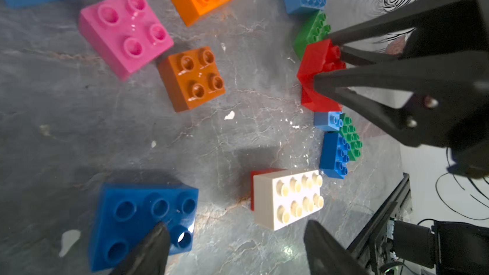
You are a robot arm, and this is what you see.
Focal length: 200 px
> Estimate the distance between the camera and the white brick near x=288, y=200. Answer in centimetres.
approx. 14.2 cm
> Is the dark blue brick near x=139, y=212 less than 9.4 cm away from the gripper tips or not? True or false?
true
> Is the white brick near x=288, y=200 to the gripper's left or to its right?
right
